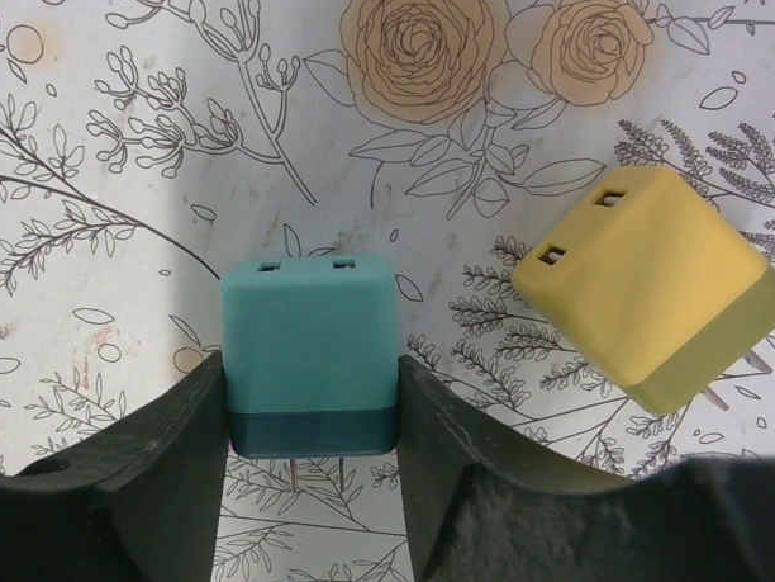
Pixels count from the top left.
Prompt: How far away does the teal plug located at column 308, row 307 sit from the point where this was shot? No need to be exact.
Response: 0.12 m.

Prompt: Determine whether the yellow plug located at column 643, row 278 is wider than 0.09 m.
Response: No.

